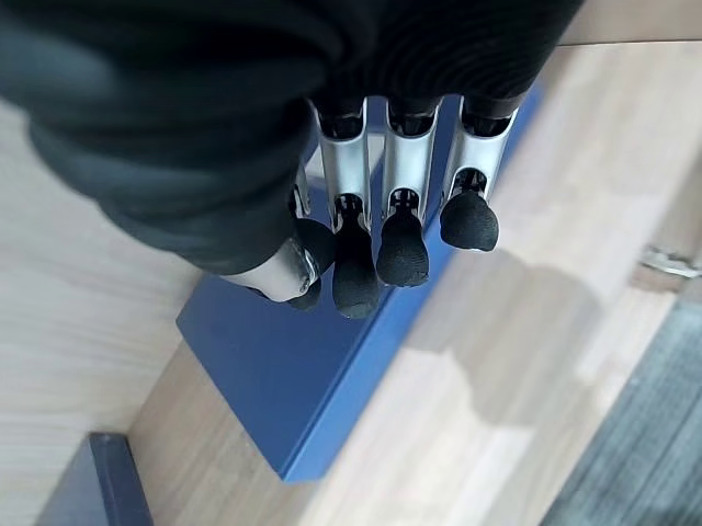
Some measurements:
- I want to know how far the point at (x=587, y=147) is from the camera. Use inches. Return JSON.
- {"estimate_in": 9.6}
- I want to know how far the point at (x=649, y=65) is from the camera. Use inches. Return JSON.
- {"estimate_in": 9.2}
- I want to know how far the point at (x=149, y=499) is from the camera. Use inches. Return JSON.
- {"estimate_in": 14.5}
